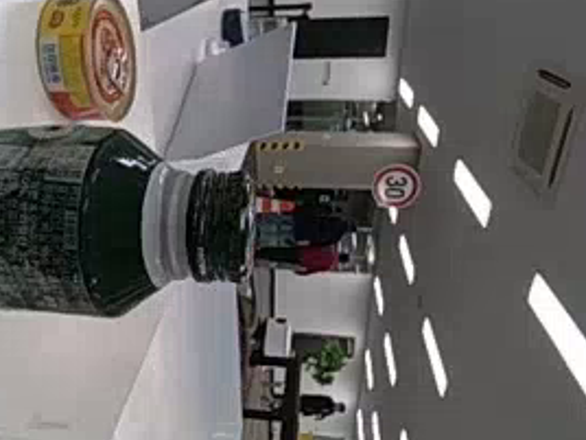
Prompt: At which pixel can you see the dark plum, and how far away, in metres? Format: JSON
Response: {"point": null, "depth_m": null}

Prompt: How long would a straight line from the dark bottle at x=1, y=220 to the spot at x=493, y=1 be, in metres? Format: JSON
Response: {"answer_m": 6.20}

